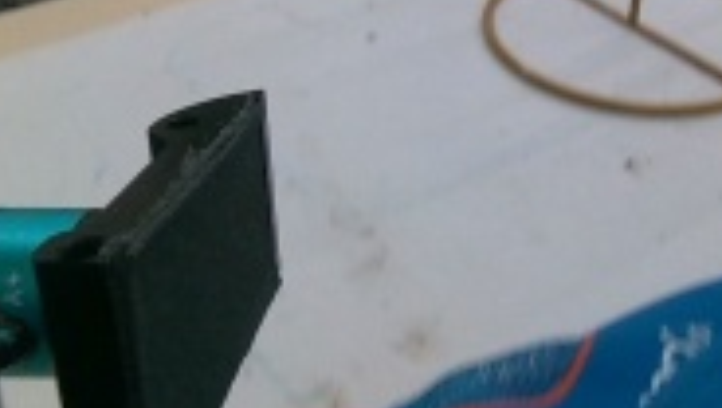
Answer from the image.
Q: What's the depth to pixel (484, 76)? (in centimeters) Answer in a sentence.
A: The depth of pixel (484, 76) is 40.4cm.
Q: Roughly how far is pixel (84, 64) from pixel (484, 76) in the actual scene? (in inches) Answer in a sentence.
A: The direct distance between pixel (84, 64) and pixel (484, 76) works out to 7.6in.
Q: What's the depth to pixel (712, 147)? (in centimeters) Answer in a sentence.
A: Along the camera's viewing axis, pixel (712, 147) is 35.6cm out.
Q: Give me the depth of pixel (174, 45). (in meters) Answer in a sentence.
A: The camera is separated from pixel (174, 45) by 0.440m.
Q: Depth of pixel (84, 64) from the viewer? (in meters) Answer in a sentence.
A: The camera sees pixel (84, 64) at a depth of 0.429m.
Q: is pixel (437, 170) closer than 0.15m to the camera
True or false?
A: False
